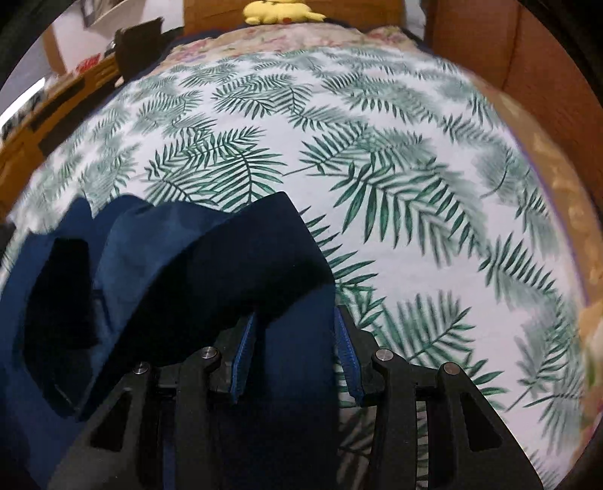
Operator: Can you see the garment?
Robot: yep
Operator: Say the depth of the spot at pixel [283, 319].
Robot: about 0.126 m
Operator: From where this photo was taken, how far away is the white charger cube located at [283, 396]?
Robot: not visible
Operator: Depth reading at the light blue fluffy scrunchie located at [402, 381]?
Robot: not in view
